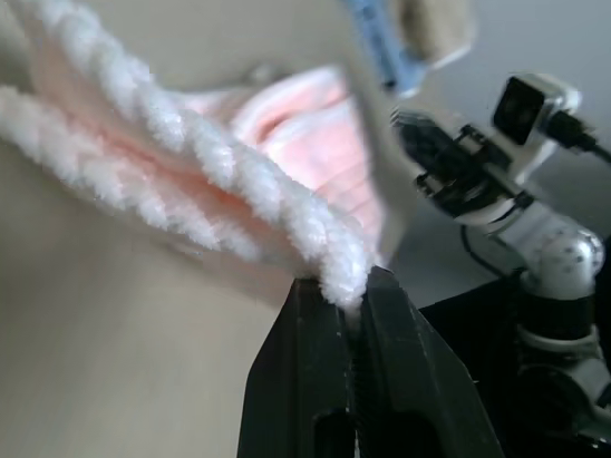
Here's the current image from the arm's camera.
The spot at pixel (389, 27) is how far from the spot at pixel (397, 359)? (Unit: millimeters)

Somewhere around 496 millimeters.

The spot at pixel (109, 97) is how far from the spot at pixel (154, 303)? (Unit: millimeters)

Somewhere around 111 millimeters.

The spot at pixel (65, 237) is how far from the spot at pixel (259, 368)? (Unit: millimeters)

Somewhere around 118 millimeters.

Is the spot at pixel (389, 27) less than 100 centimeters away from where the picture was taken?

Yep

